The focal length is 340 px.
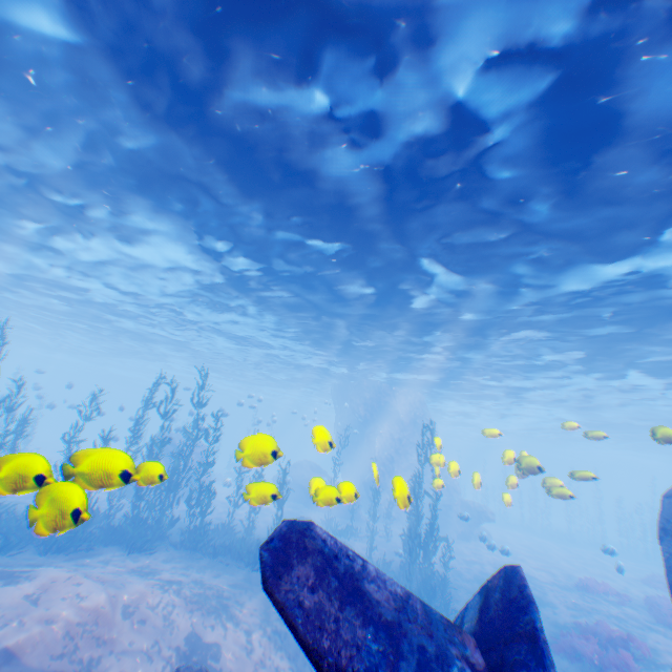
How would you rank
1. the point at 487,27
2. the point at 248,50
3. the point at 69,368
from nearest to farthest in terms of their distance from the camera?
the point at 487,27 → the point at 248,50 → the point at 69,368

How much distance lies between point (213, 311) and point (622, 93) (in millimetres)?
21411

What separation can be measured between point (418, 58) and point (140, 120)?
7.31 m

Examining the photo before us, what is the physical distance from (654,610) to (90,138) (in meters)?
31.9

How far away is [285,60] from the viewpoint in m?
7.02

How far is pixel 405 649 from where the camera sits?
9.89 feet

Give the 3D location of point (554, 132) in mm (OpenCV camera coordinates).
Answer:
(4905, -4552, 7527)

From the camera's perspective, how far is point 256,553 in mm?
15398

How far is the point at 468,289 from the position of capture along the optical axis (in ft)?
47.6

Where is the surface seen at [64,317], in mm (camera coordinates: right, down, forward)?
(-25080, -1698, 31047)

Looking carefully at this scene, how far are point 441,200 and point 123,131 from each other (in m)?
9.31

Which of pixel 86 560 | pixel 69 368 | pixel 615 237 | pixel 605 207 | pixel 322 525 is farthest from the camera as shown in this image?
pixel 69 368

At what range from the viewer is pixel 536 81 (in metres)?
6.63

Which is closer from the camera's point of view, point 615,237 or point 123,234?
point 615,237

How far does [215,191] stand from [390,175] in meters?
5.84

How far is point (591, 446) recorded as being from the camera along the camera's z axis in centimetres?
5512

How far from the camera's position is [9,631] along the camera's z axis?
23.0 feet

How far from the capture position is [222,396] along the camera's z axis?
76.7m

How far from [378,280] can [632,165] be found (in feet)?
29.3

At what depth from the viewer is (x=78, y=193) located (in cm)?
1261

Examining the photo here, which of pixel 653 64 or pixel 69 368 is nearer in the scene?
pixel 653 64

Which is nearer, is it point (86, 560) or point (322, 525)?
point (86, 560)

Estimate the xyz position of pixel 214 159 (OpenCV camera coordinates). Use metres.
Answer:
(-3.57, -5.21, 9.90)
